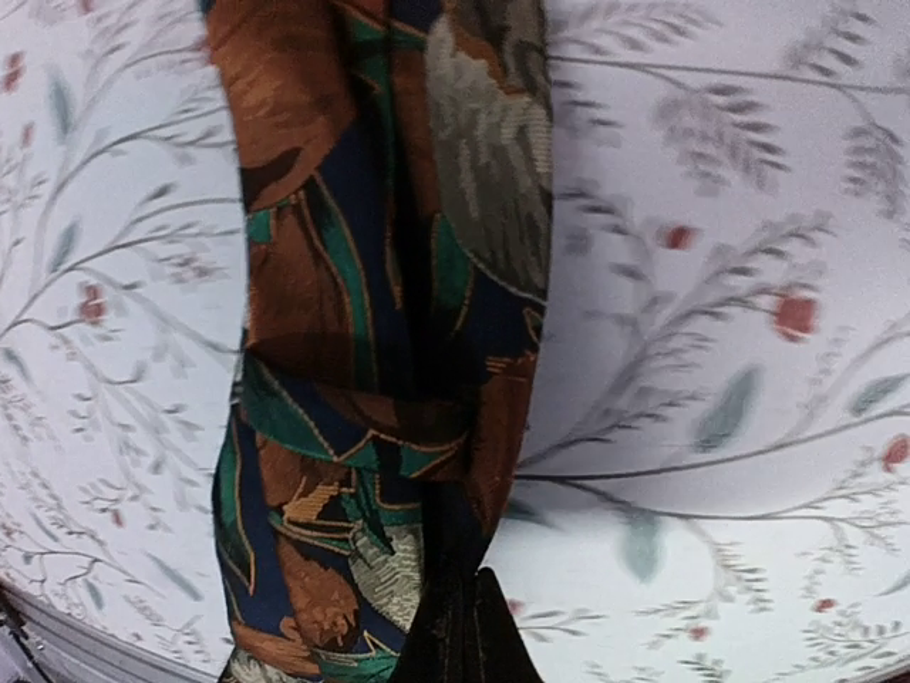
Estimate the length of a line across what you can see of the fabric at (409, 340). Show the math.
Physical size ≈ 5.6 cm
Endpoints: (246, 342), (539, 339)
Size in the image = sqrt((539 - 246)^2 + (342 - 339)^2) = 293 px
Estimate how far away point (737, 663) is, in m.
0.119
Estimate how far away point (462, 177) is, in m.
0.083
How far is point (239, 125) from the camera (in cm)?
8.6
